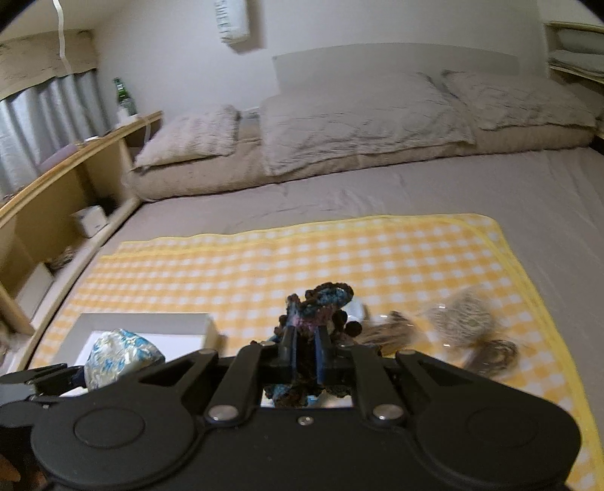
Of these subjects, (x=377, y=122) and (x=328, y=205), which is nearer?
(x=328, y=205)

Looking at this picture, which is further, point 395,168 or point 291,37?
point 291,37

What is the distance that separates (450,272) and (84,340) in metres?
0.704

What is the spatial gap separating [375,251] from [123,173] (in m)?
0.957

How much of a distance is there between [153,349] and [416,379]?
215 millimetres

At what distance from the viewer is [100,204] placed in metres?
0.888

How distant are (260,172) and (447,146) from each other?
0.607m

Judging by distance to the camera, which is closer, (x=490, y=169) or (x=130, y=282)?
(x=130, y=282)

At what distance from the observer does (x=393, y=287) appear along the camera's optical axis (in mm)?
431

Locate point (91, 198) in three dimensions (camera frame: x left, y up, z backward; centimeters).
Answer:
(91.8, 26.9, -89.6)

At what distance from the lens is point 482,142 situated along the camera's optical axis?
2.454 feet

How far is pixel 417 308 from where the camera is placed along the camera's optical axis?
1.278 feet

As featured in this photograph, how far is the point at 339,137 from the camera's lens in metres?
0.799

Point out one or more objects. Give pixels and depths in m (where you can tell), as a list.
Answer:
- green bottle (122, 96): 0.907 m
- wooden shelf (72, 163)
- yellow checked cloth (264, 260): 0.552 m
- box (151, 325): 0.419 m

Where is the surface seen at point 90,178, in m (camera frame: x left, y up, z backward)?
(0.917, 0.348, -0.871)

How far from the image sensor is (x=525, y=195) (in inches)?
21.79

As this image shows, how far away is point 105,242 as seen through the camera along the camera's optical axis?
72.3 centimetres

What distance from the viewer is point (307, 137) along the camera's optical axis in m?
0.808
